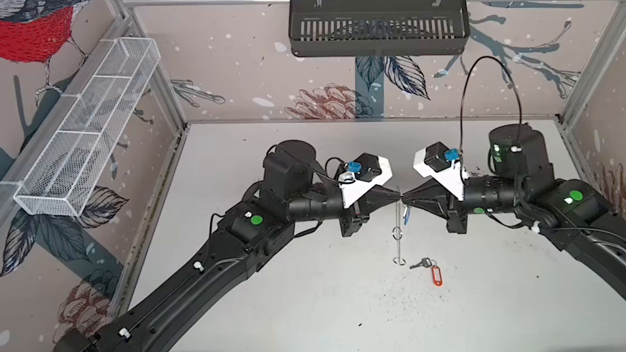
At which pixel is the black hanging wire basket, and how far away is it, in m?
(342, 28), 1.099 m
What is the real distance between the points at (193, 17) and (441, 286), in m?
0.90
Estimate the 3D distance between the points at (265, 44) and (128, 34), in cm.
33.4
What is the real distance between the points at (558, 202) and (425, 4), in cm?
62.7
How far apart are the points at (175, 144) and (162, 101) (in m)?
0.14
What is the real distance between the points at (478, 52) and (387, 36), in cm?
25.7
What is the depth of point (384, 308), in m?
0.88
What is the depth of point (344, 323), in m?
0.86
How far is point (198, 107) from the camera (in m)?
1.27
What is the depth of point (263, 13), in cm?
104.3
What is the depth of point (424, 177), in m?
0.59
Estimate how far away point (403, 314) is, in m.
0.87
